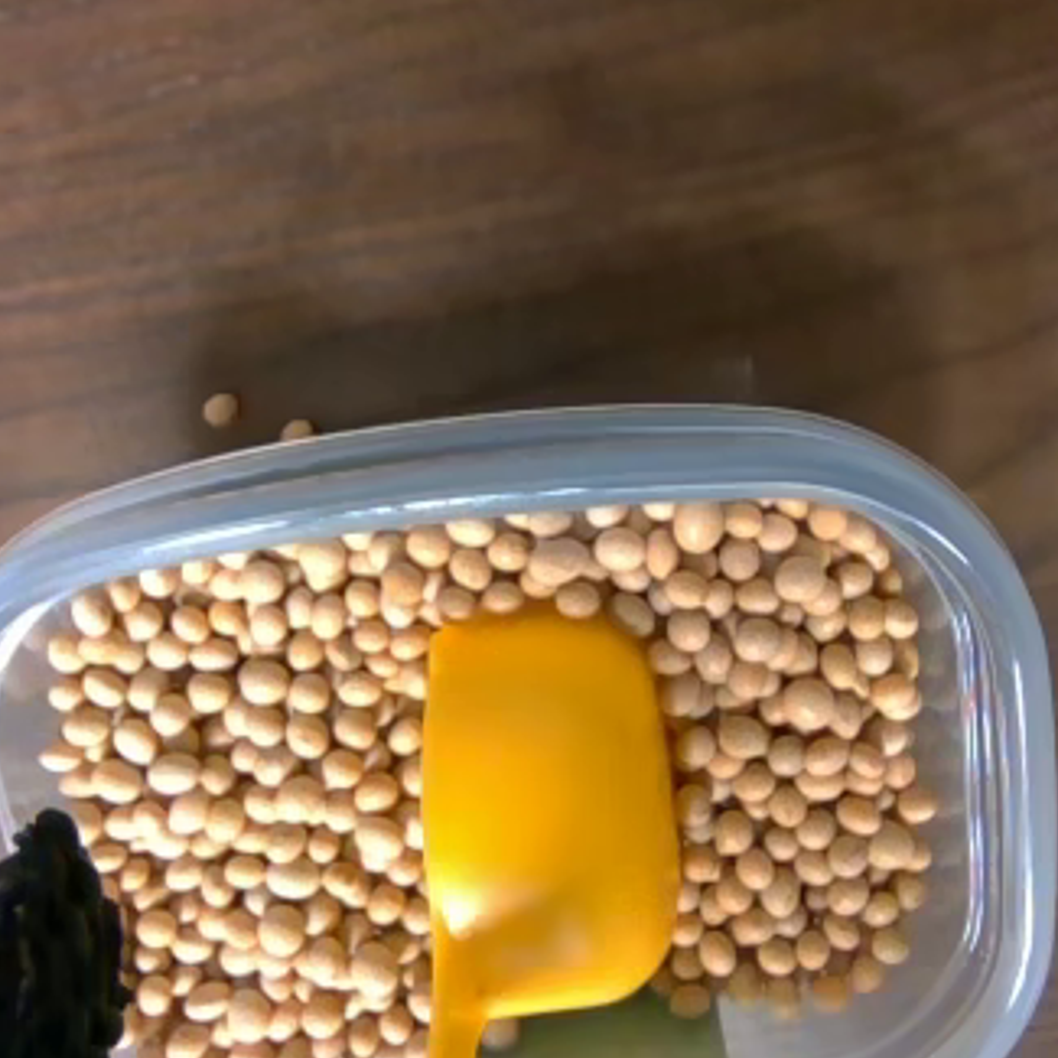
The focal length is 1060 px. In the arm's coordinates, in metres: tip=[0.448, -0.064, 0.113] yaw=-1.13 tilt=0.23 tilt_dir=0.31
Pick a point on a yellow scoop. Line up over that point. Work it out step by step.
Yellow scoop: pixel (551, 831)
Where the gripper would land: (584, 658)
Error right in the picture: about -0.005 m
Error up in the picture: about -0.023 m
Picture right, in the arm's axes = (cos(yaw), sin(yaw)) = (cos(-1.13), sin(-1.13)) = (0.427, -0.904)
Picture up, in the arm's axes = (-sin(yaw), cos(yaw)) = (0.904, 0.427)
Move = error right * picture right + error up * picture up = -0.005 * (0.427, -0.904) + (-0.023) * (0.904, 0.427) = (-0.023, -0.005) m
Goal = tip + move = (0.448, -0.064) + (-0.023, -0.005) = (0.425, -0.069) m
Length of the move = sqrt((-0.023)^2 + (-0.005)^2) = 0.024 m
Lined up to begin with (within 0.02 m)? 0.024 >= 0.02, so no
